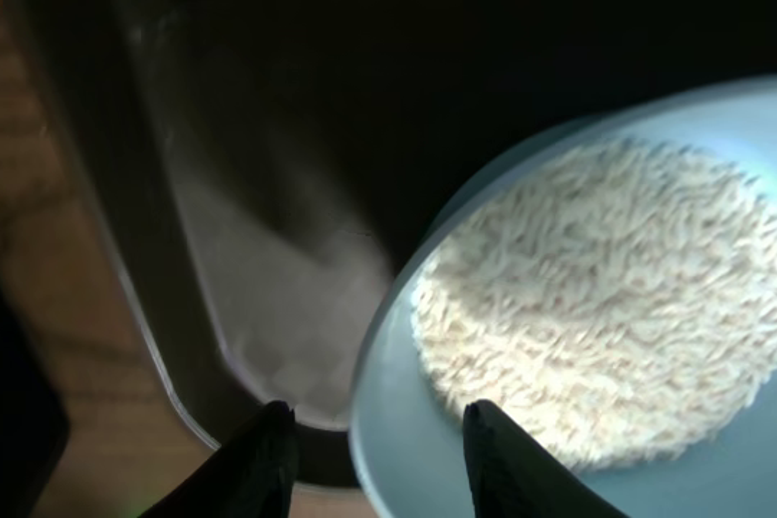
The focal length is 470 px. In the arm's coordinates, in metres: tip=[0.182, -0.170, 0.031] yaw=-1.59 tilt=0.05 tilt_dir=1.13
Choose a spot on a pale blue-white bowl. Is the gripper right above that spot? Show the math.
Pale blue-white bowl: pixel (756, 474)
Going straight down, the gripper lands at: (378, 318)
Offset right in the picture: about 0.098 m
Offset up in the picture: about -0.027 m
Picture right, in the arm's axes = (cos(yaw), sin(yaw)) = (cos(-1.59), sin(-1.59)) = (-0.019, -1.000)
Picture up, in the arm's axes = (-sin(yaw), cos(yaw)) = (1.000, -0.019)
Move = offset right * picture right + offset up * picture up = 0.098 * (-0.019, -1.000) + (-0.027) * (1.000, -0.019) = (-0.029, -0.097) m
Goal = tip + move = (0.182, -0.170) + (-0.029, -0.097) = (0.153, -0.267) m
Length of the move = sqrt((-0.029)^2 + (-0.097)^2) = 0.101 m
Lined up (within 0.02 m)? 0.101 >= 0.02, so no
